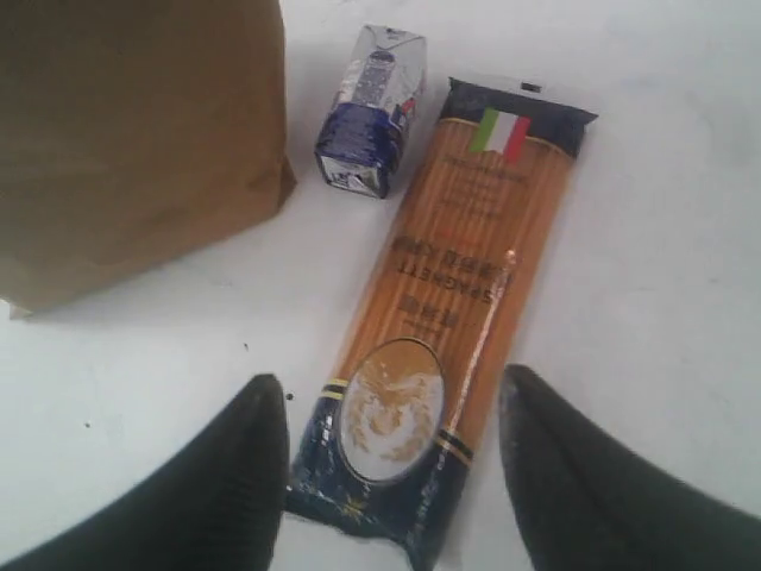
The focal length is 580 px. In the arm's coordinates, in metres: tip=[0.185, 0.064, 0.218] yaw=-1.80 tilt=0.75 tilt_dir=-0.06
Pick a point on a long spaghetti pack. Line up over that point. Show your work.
Long spaghetti pack: at (395, 428)
Spot straight below the gripper: (428, 467)
Offset right in the image: about -0.016 m
Offset up in the image: about 0.018 m
Image right, in the arm's axes = (cos(yaw), sin(yaw)) = (cos(-1.80), sin(-1.80)) = (-0.227, -0.974)
Image up, in the arm's axes = (-sin(yaw), cos(yaw)) = (0.974, -0.227)
Move = offset right * image right + offset up * image up = -0.016 * (-0.227, -0.974) + 0.018 * (0.974, -0.227) = (0.021, 0.011) m
Target = tip + move = (0.185, 0.064) + (0.021, 0.011) = (0.206, 0.075) m
Length of the move = sqrt(0.021^2 + 0.011^2) = 0.024 m
Lined up already (within 0.02 m)? 0.024 >= 0.02, so no
